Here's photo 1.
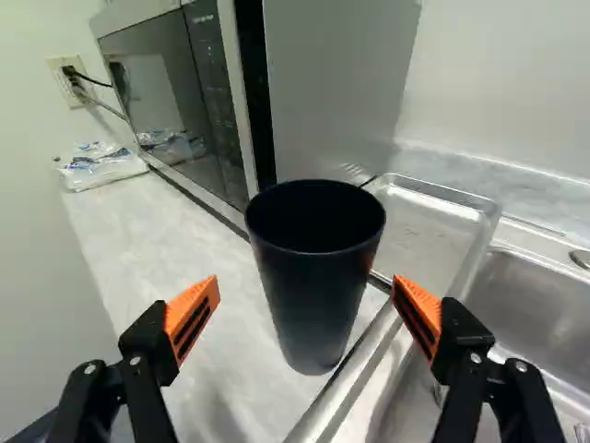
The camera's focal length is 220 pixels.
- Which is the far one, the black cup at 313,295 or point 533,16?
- Point 533,16 is deeper.
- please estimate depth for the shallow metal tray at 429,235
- 37.8 centimeters.
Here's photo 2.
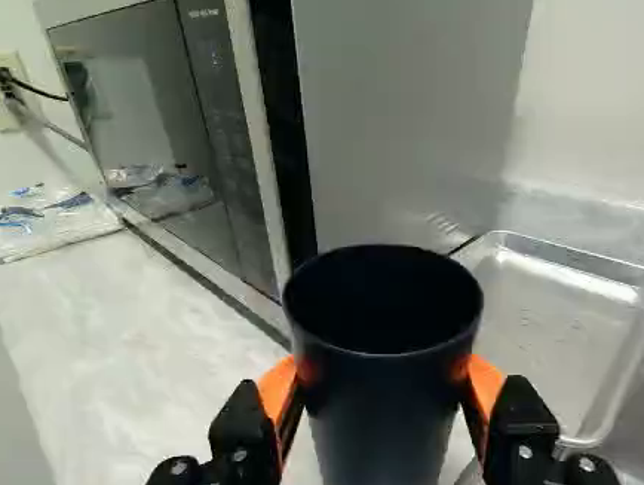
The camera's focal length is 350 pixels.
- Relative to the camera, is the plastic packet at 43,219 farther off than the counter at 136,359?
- yes
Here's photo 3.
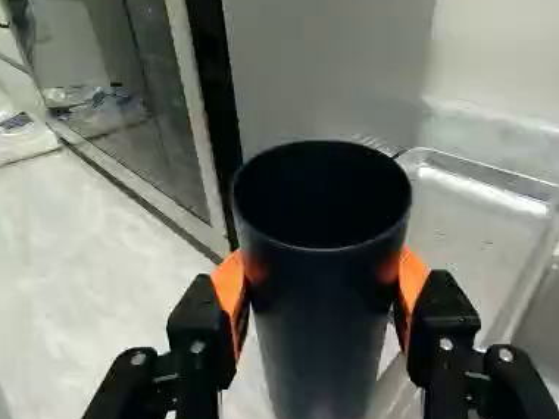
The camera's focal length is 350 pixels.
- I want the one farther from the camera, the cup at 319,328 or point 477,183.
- Looks like point 477,183.
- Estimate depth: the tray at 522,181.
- Somewhere near 45.9 centimeters.
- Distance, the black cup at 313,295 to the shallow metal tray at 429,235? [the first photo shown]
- About 32.7 centimeters apart.
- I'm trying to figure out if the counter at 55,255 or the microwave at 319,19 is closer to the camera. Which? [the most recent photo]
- Pretty sure it's the microwave.
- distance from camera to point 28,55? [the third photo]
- 56.2 centimeters.
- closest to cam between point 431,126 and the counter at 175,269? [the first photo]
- That would be the counter at 175,269.
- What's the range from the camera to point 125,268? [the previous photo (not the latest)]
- It's about 56.5 centimeters away.
